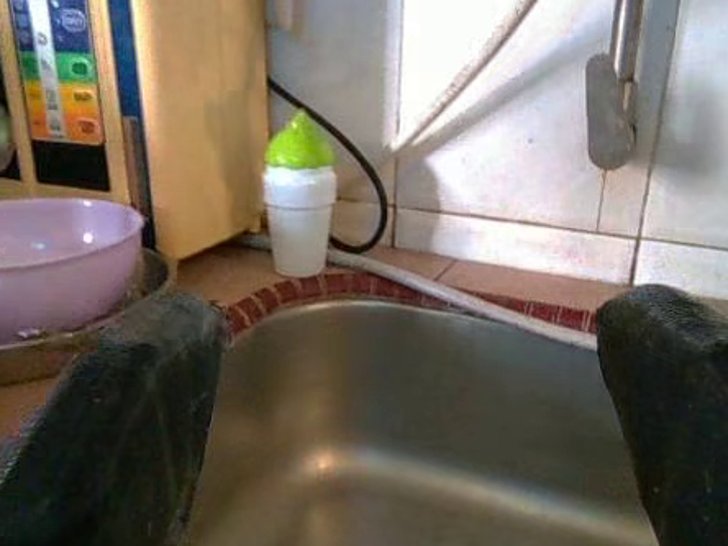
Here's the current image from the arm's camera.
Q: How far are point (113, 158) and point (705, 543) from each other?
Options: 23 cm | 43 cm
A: 43 cm
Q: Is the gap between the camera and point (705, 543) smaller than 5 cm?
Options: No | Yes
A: No
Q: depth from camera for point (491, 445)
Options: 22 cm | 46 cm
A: 46 cm
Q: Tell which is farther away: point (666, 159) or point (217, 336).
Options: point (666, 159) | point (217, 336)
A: point (666, 159)
